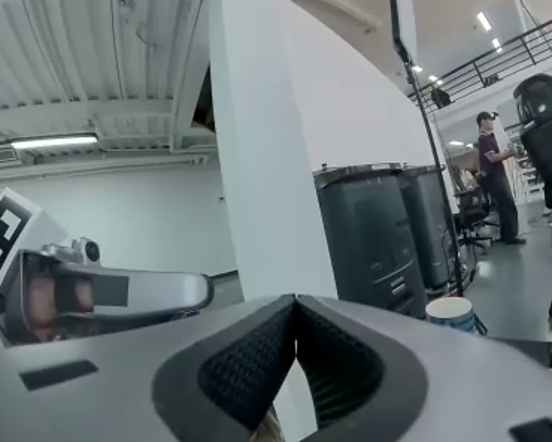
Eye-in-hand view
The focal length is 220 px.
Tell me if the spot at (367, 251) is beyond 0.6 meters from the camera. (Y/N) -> Y
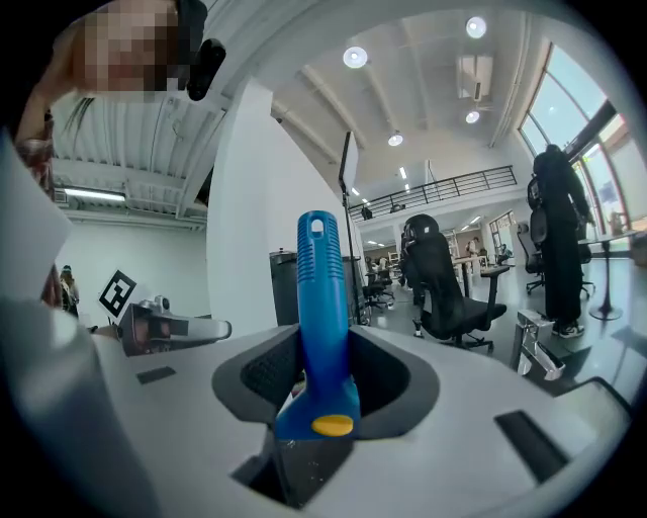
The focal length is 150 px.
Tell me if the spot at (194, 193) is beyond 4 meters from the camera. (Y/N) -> N
